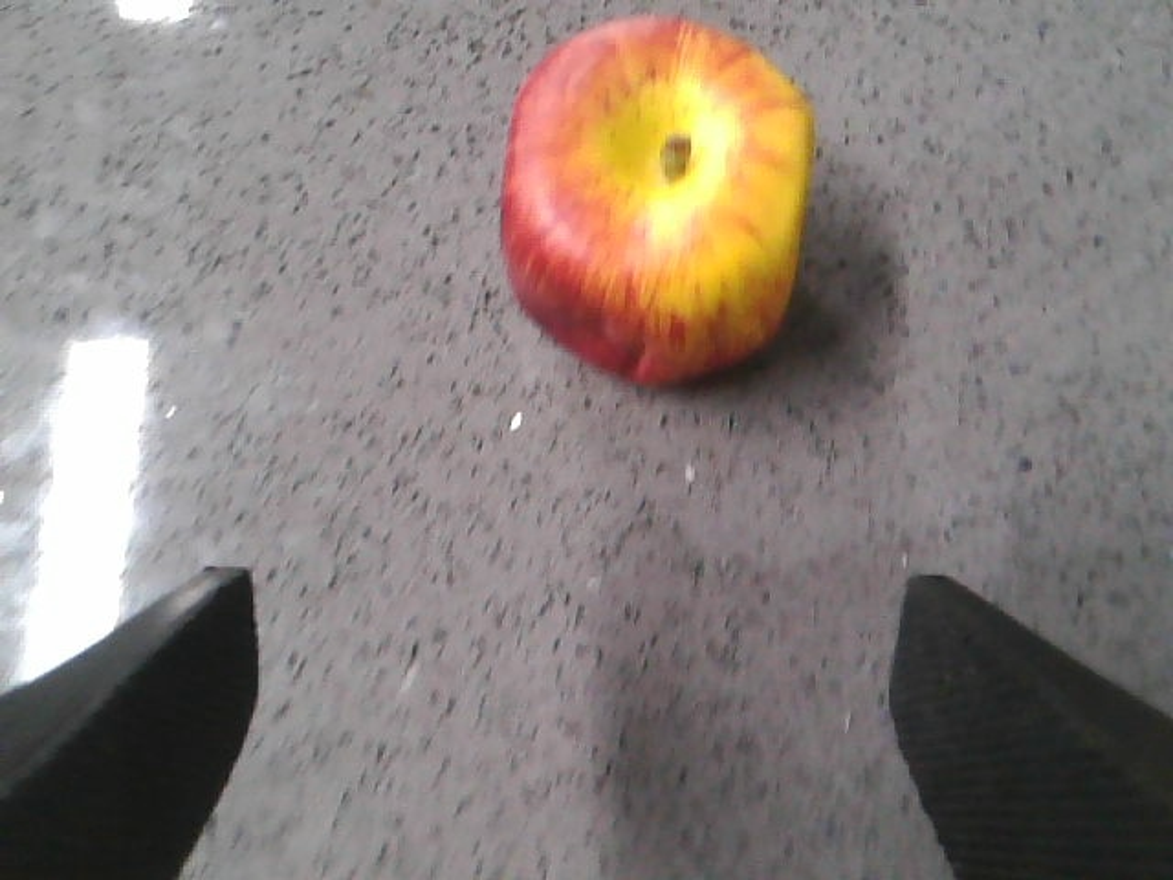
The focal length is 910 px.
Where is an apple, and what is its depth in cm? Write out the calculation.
Location: (662, 145)
Edges: (503, 177), (803, 221)
Size in the image = √((803 - 503)² + (221 - 177)²) = 303 px
Physical size ≈ 5.9 cm
Depth = focal length · physical size / size in the image = 910 · 5.9 / 303 = 17.7 cm
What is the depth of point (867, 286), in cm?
23.3
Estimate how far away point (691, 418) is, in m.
0.222
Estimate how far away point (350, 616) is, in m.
0.210
